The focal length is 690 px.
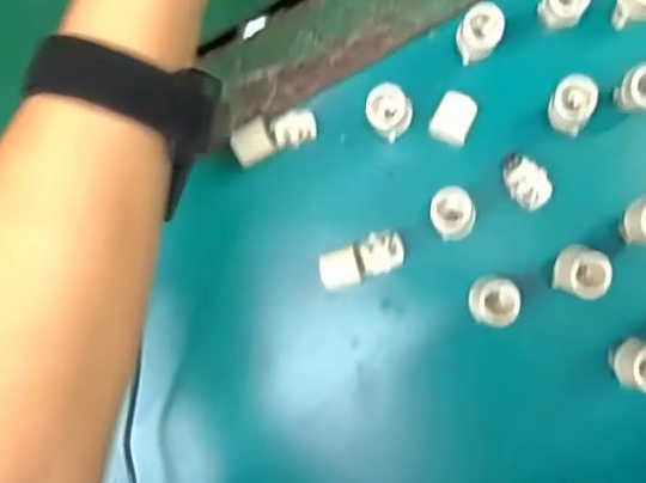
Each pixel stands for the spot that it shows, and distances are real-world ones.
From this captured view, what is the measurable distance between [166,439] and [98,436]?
154 mm

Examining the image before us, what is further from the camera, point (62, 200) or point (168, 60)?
point (168, 60)

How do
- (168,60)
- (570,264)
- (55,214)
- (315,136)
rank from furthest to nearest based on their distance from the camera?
(315,136) > (570,264) > (168,60) > (55,214)

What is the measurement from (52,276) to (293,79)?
0.20 m

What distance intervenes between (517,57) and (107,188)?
0.788ft

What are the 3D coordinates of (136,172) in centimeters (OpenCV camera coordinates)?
(-6.4, -2.4, 23.9)

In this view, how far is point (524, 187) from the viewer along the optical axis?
348 millimetres

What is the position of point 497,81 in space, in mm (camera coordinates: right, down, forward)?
(94, -86, 374)

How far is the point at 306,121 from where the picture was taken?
1.199 feet

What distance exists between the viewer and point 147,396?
1.244 feet

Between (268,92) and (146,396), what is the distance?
180 millimetres

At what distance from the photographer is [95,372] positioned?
0.23 metres

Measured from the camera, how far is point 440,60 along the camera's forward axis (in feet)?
1.23

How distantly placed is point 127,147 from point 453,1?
8.52 inches

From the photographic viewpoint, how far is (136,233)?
0.793 ft

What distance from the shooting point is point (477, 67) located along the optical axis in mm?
374

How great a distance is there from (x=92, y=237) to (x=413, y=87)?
211 mm

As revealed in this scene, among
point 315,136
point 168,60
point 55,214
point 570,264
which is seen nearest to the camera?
point 55,214

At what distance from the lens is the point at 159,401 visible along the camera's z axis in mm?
383

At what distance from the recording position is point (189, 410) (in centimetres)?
39.1

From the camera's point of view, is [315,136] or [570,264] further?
[315,136]

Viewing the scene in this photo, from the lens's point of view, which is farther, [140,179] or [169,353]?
[169,353]

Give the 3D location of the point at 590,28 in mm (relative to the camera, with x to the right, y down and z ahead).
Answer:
(142, -113, 367)
